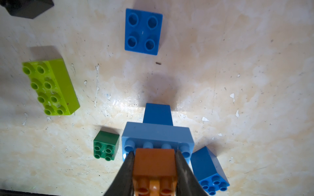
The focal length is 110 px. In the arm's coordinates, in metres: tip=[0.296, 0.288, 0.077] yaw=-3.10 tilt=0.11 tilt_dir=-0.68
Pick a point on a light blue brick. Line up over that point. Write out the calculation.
Light blue brick: pixel (156, 134)
Spot straight below the gripper: (154, 157)
Offset right in the image ≈ 0.001 m
Offset up in the image ≈ 0.012 m
Image right, in the arm's axes = (cos(yaw), sin(yaw)) = (cos(-3.10), sin(-3.10)) = (-0.999, -0.042)
Image up, in the arm's axes = (-sin(yaw), cos(yaw)) = (0.042, -0.999)
Move = offset right × image right + offset up × image up = 0.001 × (-0.999, -0.042) + 0.012 × (0.042, -0.999) = (0.000, -0.012) m
Goal = tip + move = (0.296, 0.288) + (0.000, -0.012) = (0.296, 0.276) m
Length of the move = √(0.000² + (-0.012)²) = 0.012 m
Lined up before the move (within 0.02 m)? 0.012 < 0.02, so yes
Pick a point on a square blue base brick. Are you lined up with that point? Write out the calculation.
Square blue base brick: pixel (158, 114)
Spot straight below the gripper: (154, 157)
Offset right in the image ≈ 0.000 m
Offset up in the image ≈ 0.012 m
Image right, in the arm's axes = (cos(yaw), sin(yaw)) = (cos(-3.10), sin(-3.10)) = (-0.999, -0.042)
Image up, in the arm's axes = (-sin(yaw), cos(yaw)) = (0.042, -0.999)
Move = offset right × image right + offset up × image up = 0.000 × (-0.999, -0.042) + 0.012 × (0.042, -0.999) = (0.001, -0.012) m
Goal = tip + move = (0.296, 0.288) + (0.001, -0.012) = (0.297, 0.276) m
Length of the move = √(0.001² + (-0.012)²) = 0.012 m
Lined up (within 0.02 m)? 0.012 < 0.02, so yes
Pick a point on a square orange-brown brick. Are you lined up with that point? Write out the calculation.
Square orange-brown brick: pixel (154, 165)
Spot straight below the gripper: (154, 157)
Offset right in the image ≈ 0.001 m
Offset up in the image ≈ 0.010 m, ignoring height (the point only appears below the landing spot because of the viewpoint)
Image right, in the arm's axes = (cos(yaw), sin(yaw)) = (cos(-3.10), sin(-3.10)) = (-0.999, -0.042)
Image up, in the arm's axes = (-sin(yaw), cos(yaw)) = (0.042, -0.999)
Move = offset right × image right + offset up × image up = 0.001 × (-0.999, -0.042) + 0.010 × (0.042, -0.999) = (-0.001, -0.010) m
Goal = tip + move = (0.296, 0.288) + (-0.001, -0.010) = (0.295, 0.278) m
Length of the move = √((-0.001)² + (-0.010)²) = 0.010 m
Lined up (within 0.02 m)? 0.010 < 0.02, so yes
